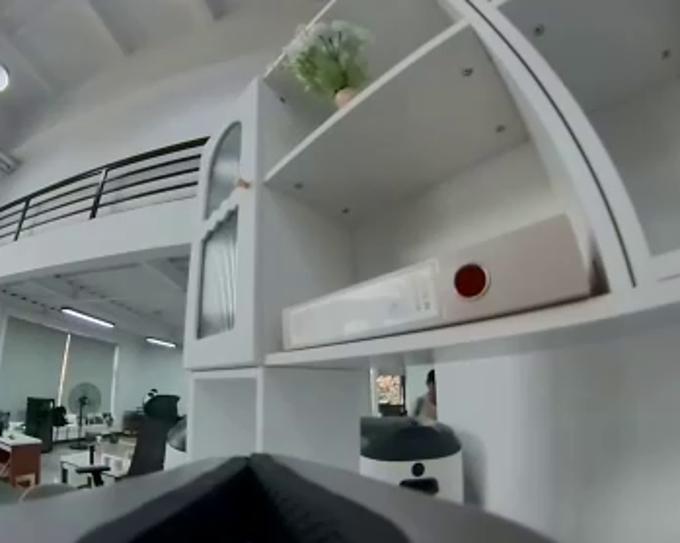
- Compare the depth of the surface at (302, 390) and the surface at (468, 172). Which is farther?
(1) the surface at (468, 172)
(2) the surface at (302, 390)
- 1
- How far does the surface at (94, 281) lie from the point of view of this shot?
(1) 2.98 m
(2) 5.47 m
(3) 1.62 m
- 1
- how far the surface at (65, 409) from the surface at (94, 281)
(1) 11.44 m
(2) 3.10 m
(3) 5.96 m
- 2
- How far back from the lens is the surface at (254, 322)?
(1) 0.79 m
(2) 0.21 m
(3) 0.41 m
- 3
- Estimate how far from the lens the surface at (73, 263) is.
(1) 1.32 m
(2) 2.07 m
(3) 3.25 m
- 2
